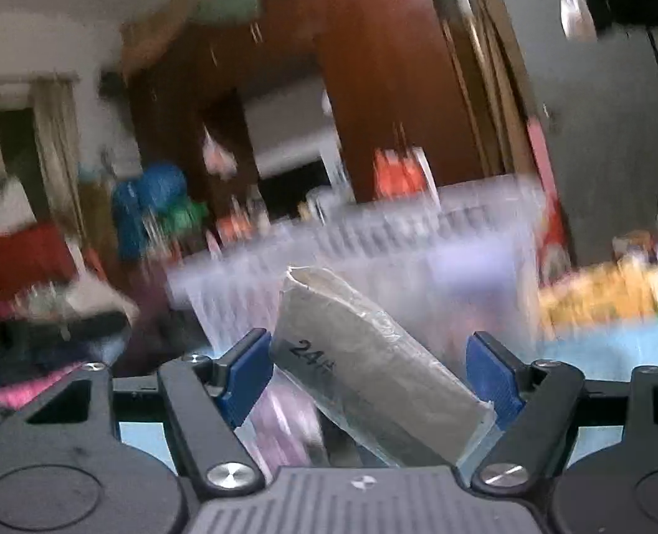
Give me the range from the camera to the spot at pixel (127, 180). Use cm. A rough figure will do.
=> about 341 cm
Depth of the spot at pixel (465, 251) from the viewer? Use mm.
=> about 239 mm
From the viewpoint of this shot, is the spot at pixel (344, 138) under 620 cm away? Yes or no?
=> yes
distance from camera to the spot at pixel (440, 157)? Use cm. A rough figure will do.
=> about 240 cm
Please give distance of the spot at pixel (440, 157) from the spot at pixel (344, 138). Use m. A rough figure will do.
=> about 0.61 m
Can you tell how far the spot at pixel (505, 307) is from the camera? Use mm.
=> about 258 mm
